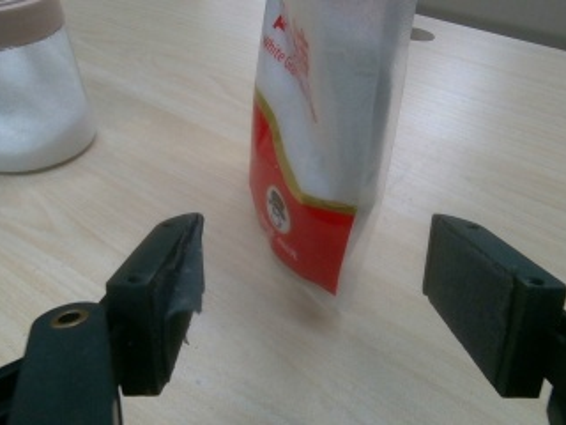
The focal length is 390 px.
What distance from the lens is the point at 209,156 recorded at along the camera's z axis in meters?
0.259

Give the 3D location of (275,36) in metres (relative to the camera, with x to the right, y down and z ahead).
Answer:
(-0.003, -0.065, 0.142)

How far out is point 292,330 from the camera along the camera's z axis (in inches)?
6.73

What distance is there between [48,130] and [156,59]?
170 millimetres

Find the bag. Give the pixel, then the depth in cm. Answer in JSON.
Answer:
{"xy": [321, 115], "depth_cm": 12.4}

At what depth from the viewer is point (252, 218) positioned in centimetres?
22.0

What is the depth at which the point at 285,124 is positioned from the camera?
0.486ft

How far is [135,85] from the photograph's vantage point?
1.064 ft

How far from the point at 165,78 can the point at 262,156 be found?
0.682 ft

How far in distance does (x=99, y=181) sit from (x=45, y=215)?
3.7 centimetres

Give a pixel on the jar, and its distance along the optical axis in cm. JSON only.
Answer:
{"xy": [13, 98], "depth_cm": 20.4}

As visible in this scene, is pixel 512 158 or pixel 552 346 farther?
pixel 512 158

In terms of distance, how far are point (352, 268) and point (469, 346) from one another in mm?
115

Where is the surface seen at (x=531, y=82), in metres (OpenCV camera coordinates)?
(0.236, -0.124, 0.365)

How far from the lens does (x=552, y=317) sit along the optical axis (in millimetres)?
69

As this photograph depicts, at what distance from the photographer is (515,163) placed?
0.890 ft

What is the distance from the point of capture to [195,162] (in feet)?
0.833
